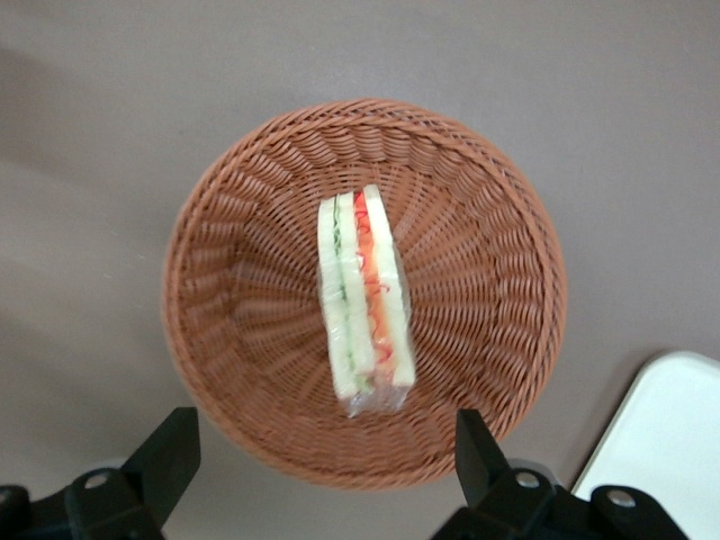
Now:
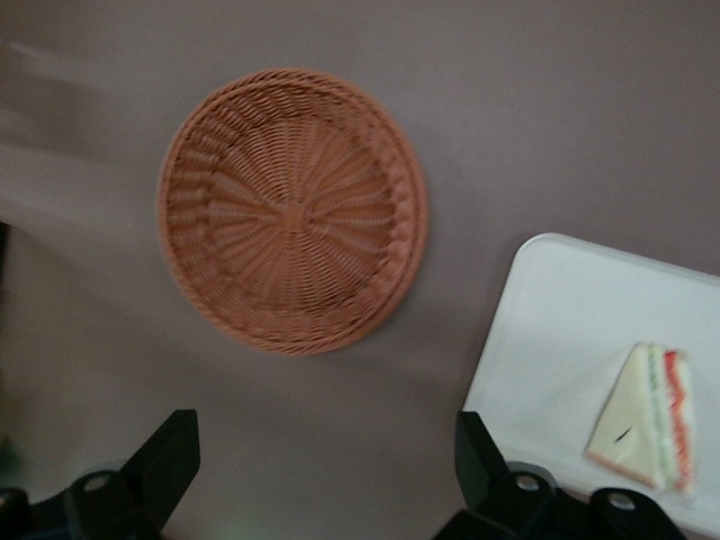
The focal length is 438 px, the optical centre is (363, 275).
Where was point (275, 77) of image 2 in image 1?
[375, 112]
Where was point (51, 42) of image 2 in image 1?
out of view
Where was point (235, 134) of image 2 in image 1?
[288, 175]
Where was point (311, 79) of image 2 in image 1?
[429, 125]
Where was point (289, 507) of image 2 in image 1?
out of view
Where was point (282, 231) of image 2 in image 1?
hidden
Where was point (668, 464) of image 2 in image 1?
out of view
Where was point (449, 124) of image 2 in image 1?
[583, 200]
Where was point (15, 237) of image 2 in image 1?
out of view
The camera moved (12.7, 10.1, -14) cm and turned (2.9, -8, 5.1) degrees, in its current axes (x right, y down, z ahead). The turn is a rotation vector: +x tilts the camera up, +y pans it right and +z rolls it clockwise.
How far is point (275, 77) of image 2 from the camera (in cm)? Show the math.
Match in image 1: (375, 112)
Lens distortion: small
With the camera's turn undone = (375, 112) rotated by (-2.9, 8, -5.1) degrees = (422, 132)
Parallax in x = 422 - 275 = 147 px
Pixels from centre = 422 - 363 = 59 px
Depth = (focal length · move right - pixels from centre · move ahead) / parallax = (438 · 12.7 - 59 · (-14)) / 147 = (5562.6 - (-826)) / 147 = 6388.6 / 147 = 43.5 cm
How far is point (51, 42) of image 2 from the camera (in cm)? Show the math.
Match in image 1: out of view, so can't triangulate
Depth by eye ≈ 52.7 cm
